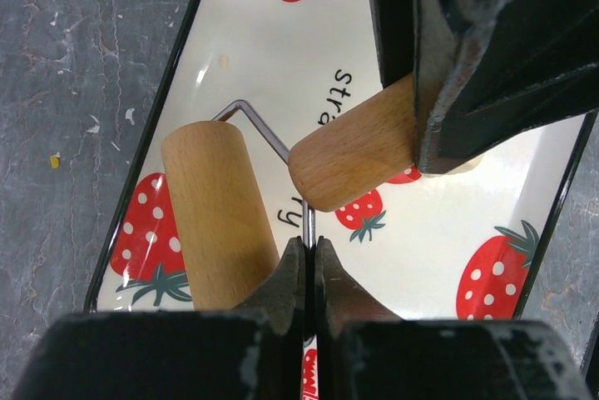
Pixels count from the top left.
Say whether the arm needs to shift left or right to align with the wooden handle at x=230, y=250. left
